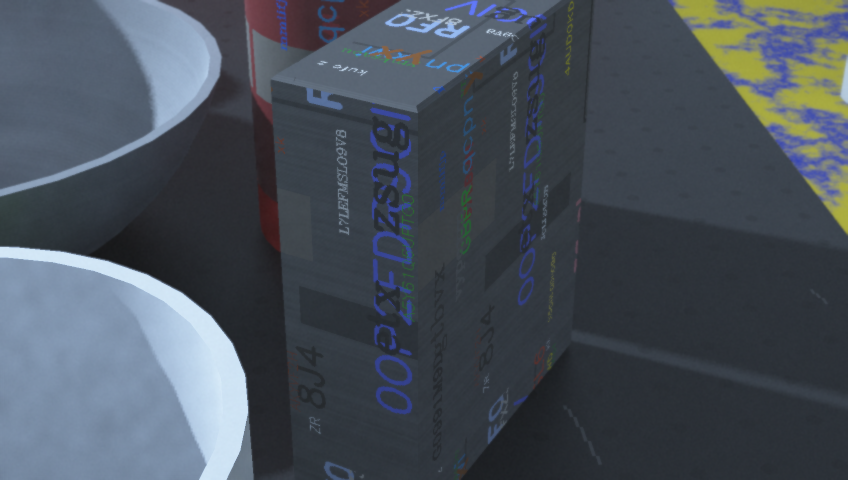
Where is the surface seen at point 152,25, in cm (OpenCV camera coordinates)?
(-7.9, -6.2, 37.9)

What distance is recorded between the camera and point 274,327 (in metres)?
0.319

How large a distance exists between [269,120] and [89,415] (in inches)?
5.67

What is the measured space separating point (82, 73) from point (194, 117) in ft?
0.295

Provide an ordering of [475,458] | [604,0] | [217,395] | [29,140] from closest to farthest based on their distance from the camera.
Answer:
[217,395], [475,458], [29,140], [604,0]

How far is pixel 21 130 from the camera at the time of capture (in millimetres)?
392

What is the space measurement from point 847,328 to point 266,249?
150 mm

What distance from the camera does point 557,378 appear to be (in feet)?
0.986

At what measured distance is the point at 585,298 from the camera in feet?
1.084

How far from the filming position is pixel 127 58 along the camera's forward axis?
1.263 ft

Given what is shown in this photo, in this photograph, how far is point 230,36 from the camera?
489 mm

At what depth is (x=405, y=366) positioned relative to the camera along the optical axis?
237 mm

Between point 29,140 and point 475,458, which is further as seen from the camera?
point 29,140

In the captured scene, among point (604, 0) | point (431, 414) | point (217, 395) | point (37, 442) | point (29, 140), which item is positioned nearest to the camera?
point (217, 395)

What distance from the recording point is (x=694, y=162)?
39.8 centimetres

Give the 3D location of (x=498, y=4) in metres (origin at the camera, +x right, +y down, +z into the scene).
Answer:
(0.014, -0.046, 0.253)

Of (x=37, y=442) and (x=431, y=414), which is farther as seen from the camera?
(x=431, y=414)

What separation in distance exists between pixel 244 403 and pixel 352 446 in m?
0.097

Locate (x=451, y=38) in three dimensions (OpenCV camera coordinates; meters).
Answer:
(0.005, -0.037, 0.237)

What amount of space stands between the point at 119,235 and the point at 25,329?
166mm

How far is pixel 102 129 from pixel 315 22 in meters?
0.103

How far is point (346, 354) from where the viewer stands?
243 mm

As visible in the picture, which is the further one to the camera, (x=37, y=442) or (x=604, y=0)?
(x=604, y=0)
